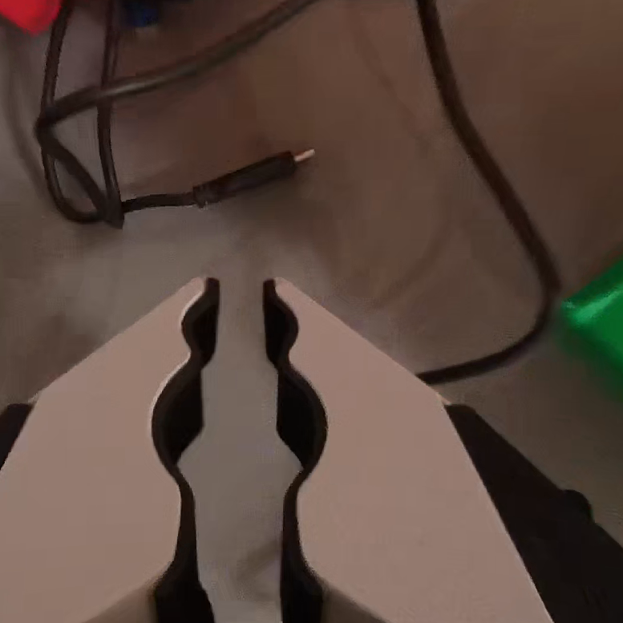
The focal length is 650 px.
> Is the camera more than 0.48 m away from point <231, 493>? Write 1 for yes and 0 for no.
0
